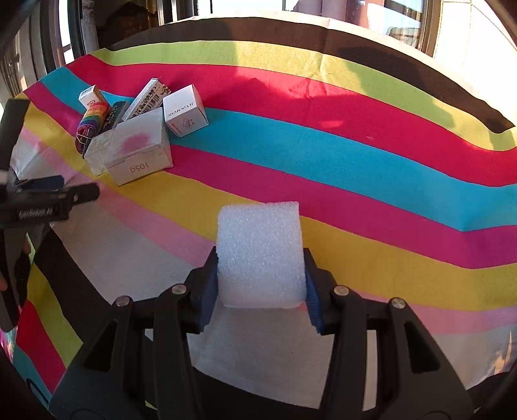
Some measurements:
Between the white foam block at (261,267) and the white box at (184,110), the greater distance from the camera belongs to the white box.
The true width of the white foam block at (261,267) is 4.5 centimeters.
